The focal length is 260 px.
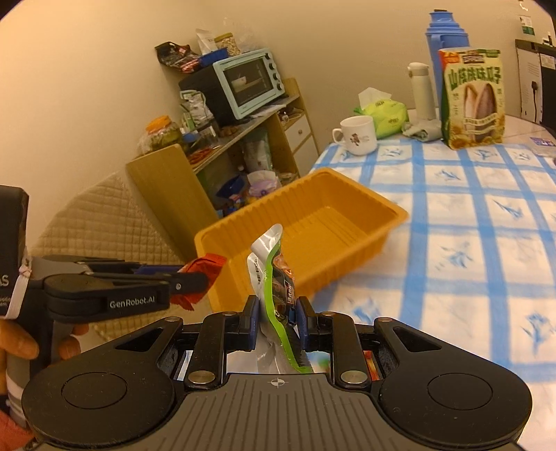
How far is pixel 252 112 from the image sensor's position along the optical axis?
116.9 cm

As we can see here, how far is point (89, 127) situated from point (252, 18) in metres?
1.02

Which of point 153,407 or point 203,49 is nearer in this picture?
point 153,407

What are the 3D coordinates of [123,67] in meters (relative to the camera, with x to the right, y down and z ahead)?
(-0.687, -0.771, 0.818)

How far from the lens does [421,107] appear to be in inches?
25.43

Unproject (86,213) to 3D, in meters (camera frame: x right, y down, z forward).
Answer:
(-0.622, -0.088, 0.678)

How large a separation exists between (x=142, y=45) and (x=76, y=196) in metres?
0.83

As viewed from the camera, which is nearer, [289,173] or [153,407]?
[153,407]

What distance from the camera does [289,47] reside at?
1116 mm

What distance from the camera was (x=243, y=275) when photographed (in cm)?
42.1

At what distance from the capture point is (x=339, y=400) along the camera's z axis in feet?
0.16

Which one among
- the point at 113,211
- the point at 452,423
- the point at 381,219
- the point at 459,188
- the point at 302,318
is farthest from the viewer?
the point at 113,211

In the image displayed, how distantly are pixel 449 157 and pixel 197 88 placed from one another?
1.06 m

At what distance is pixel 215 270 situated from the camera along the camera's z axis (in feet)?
0.79

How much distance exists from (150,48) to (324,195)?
1198mm

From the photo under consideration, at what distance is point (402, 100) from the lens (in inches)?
42.24

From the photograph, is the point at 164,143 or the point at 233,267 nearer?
the point at 233,267

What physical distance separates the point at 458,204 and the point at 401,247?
0.497ft

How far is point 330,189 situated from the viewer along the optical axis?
461 millimetres

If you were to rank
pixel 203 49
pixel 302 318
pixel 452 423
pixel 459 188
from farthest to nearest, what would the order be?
pixel 203 49, pixel 459 188, pixel 302 318, pixel 452 423

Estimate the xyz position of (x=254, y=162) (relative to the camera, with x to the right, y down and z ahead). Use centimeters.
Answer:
(-11.9, -40.2, 130.3)

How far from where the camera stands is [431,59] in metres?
0.49

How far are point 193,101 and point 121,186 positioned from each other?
1.756 ft
